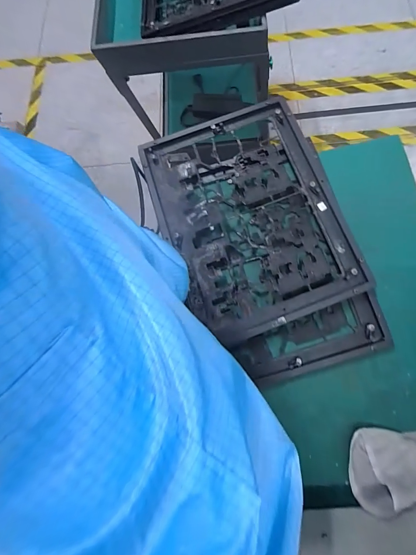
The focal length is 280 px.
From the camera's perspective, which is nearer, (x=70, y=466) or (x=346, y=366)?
(x=70, y=466)

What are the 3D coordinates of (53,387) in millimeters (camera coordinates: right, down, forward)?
(-55, 37, 128)

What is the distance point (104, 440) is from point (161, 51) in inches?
26.90

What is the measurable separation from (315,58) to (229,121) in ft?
3.521

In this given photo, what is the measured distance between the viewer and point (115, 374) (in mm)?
142

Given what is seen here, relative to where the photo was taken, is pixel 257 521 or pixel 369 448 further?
pixel 369 448

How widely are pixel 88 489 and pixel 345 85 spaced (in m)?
1.459

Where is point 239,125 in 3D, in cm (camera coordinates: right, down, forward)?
(5.7, -26.5, 42.4)

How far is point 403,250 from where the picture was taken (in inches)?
15.13

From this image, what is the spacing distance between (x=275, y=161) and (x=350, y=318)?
0.871ft

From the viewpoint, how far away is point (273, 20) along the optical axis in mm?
1272

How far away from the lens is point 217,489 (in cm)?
15.2

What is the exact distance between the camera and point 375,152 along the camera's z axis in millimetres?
381

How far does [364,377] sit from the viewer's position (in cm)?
38.6

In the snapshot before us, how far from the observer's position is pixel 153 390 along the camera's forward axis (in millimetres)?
162

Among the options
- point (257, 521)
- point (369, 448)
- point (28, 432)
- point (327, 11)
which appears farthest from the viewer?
point (327, 11)

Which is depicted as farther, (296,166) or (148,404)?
(296,166)

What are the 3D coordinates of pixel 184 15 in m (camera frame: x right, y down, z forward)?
(-0.050, -0.569, 0.503)

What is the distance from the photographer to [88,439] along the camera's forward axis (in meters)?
0.138

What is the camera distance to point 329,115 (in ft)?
3.340

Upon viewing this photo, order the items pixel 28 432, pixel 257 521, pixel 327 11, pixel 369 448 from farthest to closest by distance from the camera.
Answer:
pixel 327 11 → pixel 369 448 → pixel 257 521 → pixel 28 432

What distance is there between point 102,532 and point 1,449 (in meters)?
0.060

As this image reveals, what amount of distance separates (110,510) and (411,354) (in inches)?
15.49
